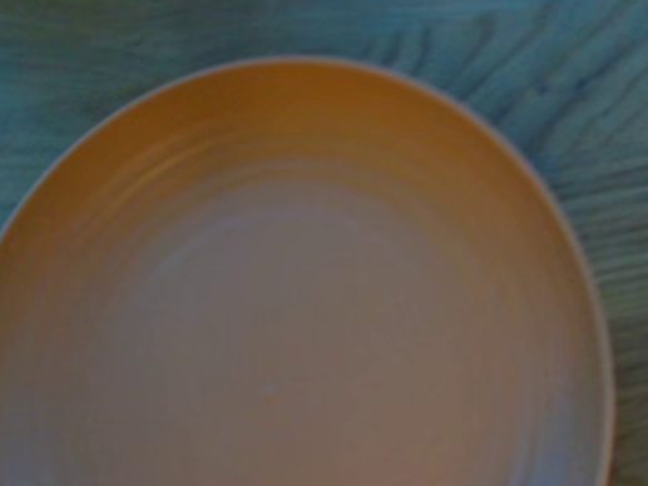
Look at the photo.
Prompt: How far away does the plate near <277, 327> sit from the point where this was shot?
Response: 0.255 m

Prompt: How far off is the spot at pixel <433, 462> from the plate near <277, 327>?
Response: 0.067 m

Prompt: Let me know the depth of the spot at pixel <251, 400>.
Response: 0.251 m

Prompt: Judging from the image, how far is the spot at pixel <290, 192> from the spot at pixel <250, 266>?
Response: 0.030 m

Prompt: How far is the spot at pixel <250, 353> from where the picture was taken?
Response: 0.255 m

Prompt: From the camera, how far is the spot at pixel <594, 252>?
Response: 0.250 m

Prompt: How far is the spot at pixel <594, 252> from the spot at pixel <315, 229>?
Response: 0.093 m

